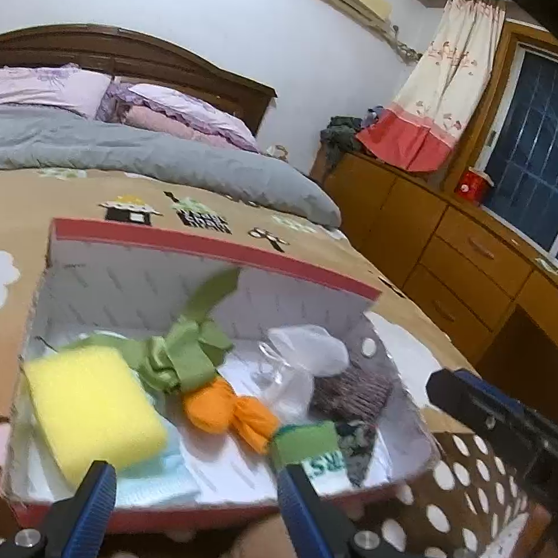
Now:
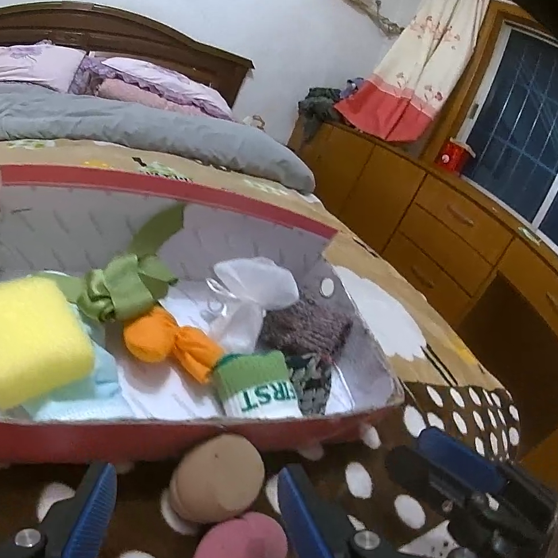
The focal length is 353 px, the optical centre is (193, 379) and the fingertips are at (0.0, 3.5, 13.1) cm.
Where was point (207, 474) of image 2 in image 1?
[271, 546]
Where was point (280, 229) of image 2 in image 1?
[328, 291]
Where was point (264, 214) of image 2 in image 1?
[314, 277]
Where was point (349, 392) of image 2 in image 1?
[387, 452]
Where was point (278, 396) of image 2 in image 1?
[331, 467]
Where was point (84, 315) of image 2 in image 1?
[146, 384]
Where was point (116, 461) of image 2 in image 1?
[181, 532]
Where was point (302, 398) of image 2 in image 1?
[348, 464]
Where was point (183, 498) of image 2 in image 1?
out of view
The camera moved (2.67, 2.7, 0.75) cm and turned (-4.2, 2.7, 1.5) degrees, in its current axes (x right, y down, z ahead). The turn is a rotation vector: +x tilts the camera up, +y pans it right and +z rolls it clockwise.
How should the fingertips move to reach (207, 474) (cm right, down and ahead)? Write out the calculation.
In image 1: (271, 546)
Lens distortion: too large to triangulate
Depth by eye ≈ 15.1 cm
Right of the camera = (x - centre x) * depth / focal length = (207 - 193) * 15.1 / 353 = 0.6 cm
Down from the camera = (y - centre y) * depth / focal length = (474 - 379) * 15.1 / 353 = 4.1 cm
From the fingertips = (right, down, depth) - fingertips = (0.6, 4.1, 15.1) - (0.0, 3.5, 13.1) = (0.6, 0.6, 2.0) cm
Between the fingers? no
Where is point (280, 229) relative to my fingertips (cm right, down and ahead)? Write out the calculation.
In image 1: (328, 291)
Lens distortion: too large to triangulate
Depth by eye ≈ 26.3 cm
Right of the camera ≈ 7.1 cm
Down from the camera ≈ -12.2 cm
From the fingertips = (right, down, depth) - fingertips = (7.1, -12.2, 26.3) - (0.0, 3.5, 13.1) = (7.1, -15.7, 13.2) cm
Between the fingers? no
